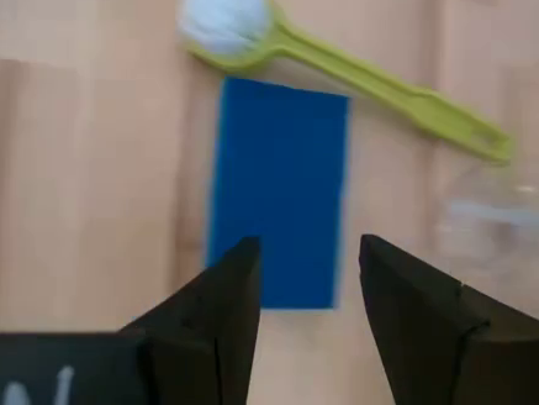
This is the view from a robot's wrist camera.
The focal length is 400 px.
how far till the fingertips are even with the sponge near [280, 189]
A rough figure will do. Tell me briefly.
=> Close to 8 centimetres.
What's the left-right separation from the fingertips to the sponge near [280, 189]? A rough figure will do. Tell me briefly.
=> Best guess: 1 centimetre left.
